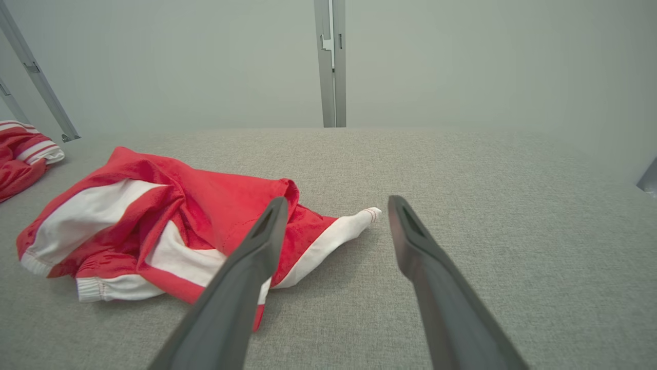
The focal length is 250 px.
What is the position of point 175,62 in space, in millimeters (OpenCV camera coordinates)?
(-432, -346, 708)

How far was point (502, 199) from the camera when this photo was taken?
0.911 feet

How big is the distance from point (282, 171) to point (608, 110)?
903 millimetres

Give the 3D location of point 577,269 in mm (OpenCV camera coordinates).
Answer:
(212, 73, 205)

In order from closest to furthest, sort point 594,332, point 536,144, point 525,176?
point 594,332 → point 525,176 → point 536,144

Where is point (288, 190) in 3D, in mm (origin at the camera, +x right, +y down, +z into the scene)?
(-32, 6, 212)

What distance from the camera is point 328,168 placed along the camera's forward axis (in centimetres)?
33.7

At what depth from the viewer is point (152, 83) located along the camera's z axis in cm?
74.7

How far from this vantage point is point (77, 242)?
0.612 ft

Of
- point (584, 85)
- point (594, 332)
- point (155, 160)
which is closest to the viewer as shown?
point (594, 332)

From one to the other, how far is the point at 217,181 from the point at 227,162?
139 millimetres

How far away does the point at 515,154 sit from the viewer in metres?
0.361

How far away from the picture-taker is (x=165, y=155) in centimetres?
39.6

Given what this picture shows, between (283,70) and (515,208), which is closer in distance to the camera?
(515,208)

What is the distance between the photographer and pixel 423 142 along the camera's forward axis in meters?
0.399

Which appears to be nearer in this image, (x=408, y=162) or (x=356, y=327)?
(x=356, y=327)

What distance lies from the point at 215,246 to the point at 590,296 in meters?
0.296

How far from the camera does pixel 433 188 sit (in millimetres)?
295

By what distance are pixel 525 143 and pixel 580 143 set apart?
53.1cm

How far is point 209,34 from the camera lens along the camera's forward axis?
2.165 ft

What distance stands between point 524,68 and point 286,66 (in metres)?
0.618

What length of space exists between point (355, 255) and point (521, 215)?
18.1cm
